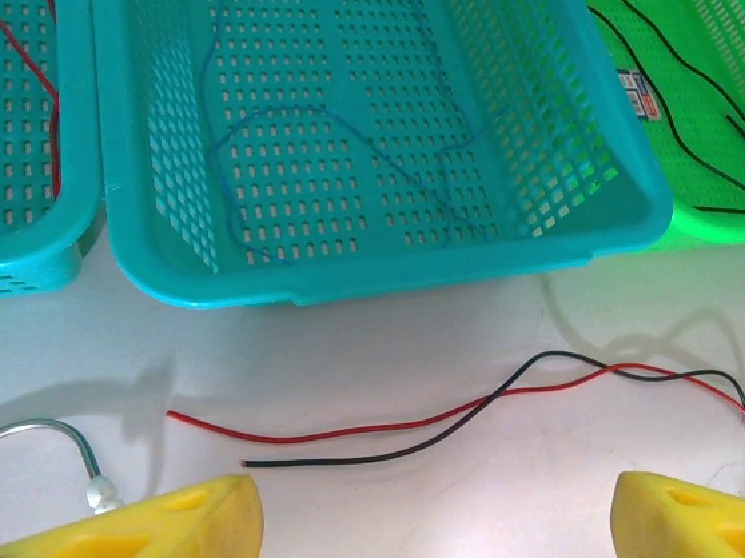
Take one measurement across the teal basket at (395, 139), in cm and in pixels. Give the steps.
Real span ≈ 25.9 cm
Edges: (104, 147), (640, 130)
Span in the image = √((640 - 104)² + (147 - 130)²) = 536 px
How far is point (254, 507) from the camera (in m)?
0.092
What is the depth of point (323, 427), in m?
0.289
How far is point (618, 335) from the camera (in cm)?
36.3
